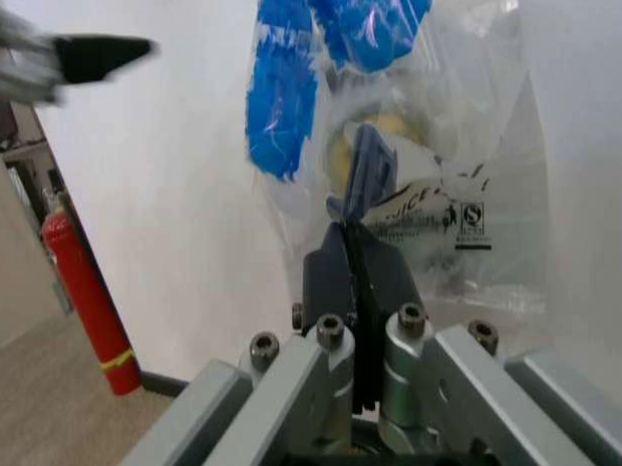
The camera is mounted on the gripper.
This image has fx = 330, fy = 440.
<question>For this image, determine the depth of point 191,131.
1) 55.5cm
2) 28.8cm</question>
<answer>1</answer>
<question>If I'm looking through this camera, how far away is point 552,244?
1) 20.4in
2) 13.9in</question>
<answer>2</answer>
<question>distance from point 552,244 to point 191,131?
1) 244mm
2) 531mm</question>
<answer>2</answer>
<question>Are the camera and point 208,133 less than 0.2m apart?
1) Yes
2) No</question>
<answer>2</answer>
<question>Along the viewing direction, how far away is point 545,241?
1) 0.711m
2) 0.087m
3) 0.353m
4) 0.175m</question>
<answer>3</answer>
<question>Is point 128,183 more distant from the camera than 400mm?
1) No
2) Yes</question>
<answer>2</answer>
